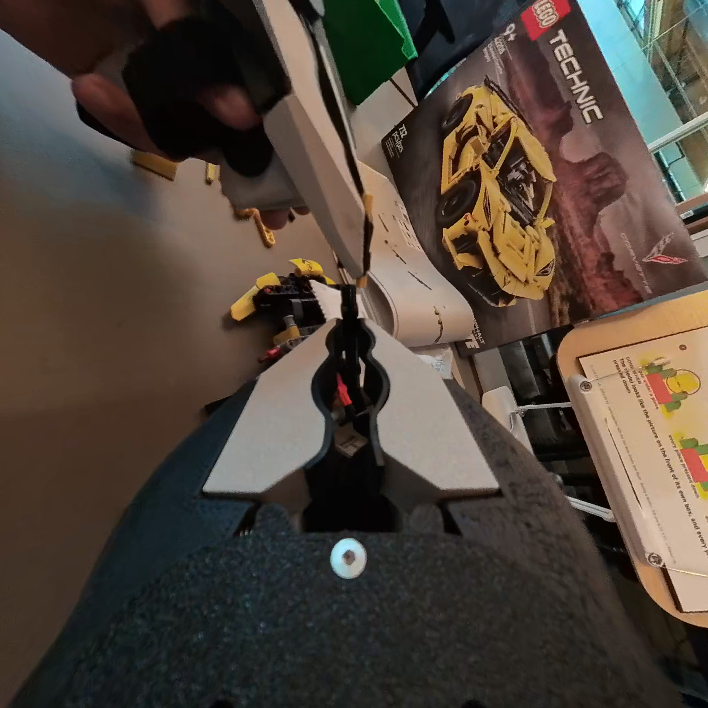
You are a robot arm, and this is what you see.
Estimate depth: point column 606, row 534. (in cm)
Close to 197.4 centimeters.
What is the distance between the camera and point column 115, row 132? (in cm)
It's about 13.8 centimeters away.
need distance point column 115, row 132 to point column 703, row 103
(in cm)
~510.1 centimeters
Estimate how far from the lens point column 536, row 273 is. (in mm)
Around 381 millimeters.
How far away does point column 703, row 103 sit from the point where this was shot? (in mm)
About 2929 millimeters from the camera.
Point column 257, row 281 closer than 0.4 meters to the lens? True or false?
True
